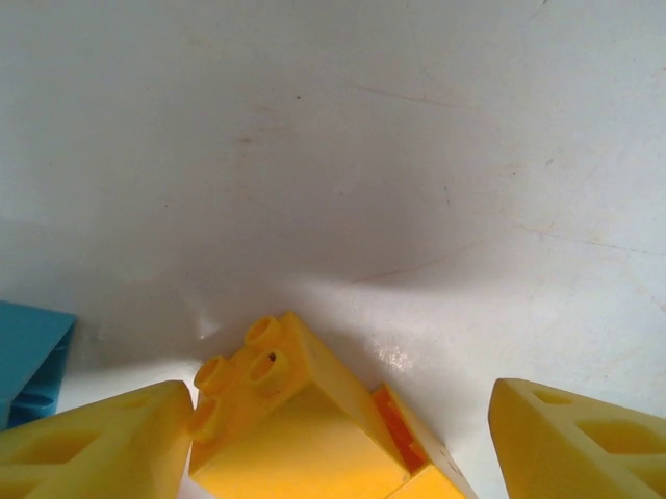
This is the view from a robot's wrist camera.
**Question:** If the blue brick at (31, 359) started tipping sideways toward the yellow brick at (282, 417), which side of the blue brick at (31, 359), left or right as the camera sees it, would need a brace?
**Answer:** Right

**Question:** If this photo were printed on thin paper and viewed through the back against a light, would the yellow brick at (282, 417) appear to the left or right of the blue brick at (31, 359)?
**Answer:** Left

